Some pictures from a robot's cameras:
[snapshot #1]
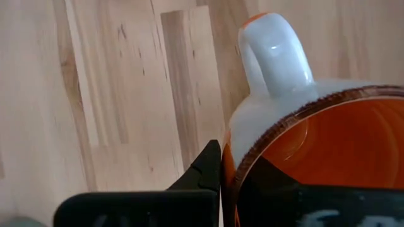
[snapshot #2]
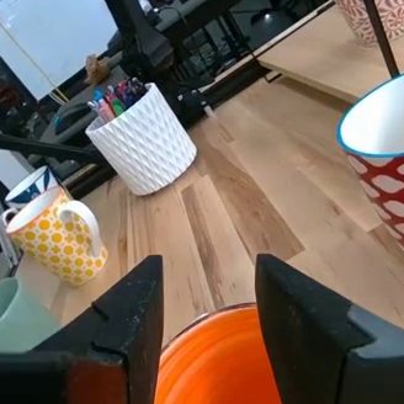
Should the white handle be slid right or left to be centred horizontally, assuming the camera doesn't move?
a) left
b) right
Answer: b) right
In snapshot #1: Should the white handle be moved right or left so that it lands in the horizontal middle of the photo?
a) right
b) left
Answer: b) left
